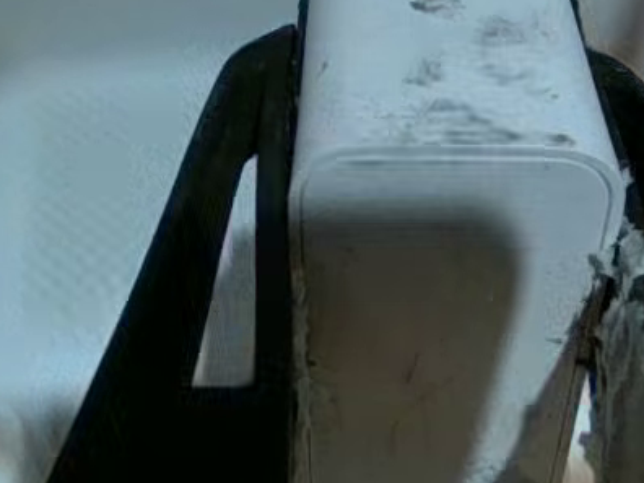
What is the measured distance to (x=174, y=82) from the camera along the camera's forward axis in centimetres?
34.0

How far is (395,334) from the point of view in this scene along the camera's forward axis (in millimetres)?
107

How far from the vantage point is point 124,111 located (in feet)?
1.091

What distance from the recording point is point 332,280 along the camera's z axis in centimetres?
10.2

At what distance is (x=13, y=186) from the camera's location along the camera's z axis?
12.48 inches

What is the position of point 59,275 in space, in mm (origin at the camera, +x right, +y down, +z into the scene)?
(-73, 9, 300)

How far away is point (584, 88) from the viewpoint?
3.91 inches

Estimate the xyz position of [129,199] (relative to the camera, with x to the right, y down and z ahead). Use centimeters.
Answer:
(-5.7, -1.3, 31.5)

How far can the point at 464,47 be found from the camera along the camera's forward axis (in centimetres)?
10.3

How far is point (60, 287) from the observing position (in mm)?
298

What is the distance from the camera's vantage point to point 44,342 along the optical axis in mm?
288

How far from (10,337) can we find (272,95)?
0.634 ft

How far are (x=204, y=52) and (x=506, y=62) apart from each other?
251 millimetres

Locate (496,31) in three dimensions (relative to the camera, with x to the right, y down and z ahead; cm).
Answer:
(1.7, -2.1, 10.5)

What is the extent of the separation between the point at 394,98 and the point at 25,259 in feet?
0.738
